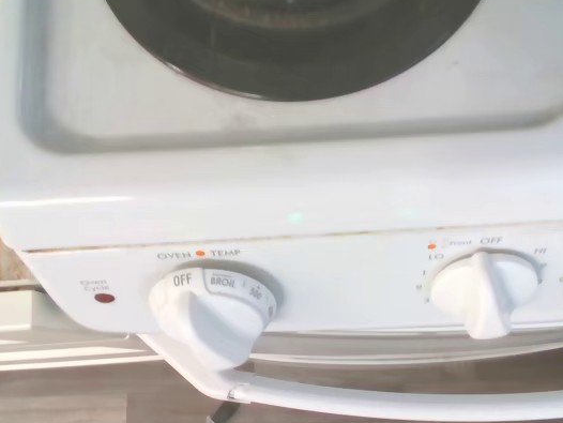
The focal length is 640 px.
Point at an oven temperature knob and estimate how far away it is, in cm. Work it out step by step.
Location: (214, 306)
Opposite edges: (161, 279), (256, 338)
Span in the image = sqrt((256 - 161)**2 + (338 - 279)**2) = 112 px
Actual span ~ 5.4 cm
Depth = focal length * actual span / span in the image = 640 * 5.4 / 112 = 30.9 cm
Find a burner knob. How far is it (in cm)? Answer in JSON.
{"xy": [485, 293], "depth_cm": 29.0}
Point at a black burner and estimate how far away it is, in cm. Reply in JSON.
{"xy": [287, 39], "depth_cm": 27.3}
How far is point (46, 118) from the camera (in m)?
0.274
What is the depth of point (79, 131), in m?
0.275
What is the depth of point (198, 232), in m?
0.277
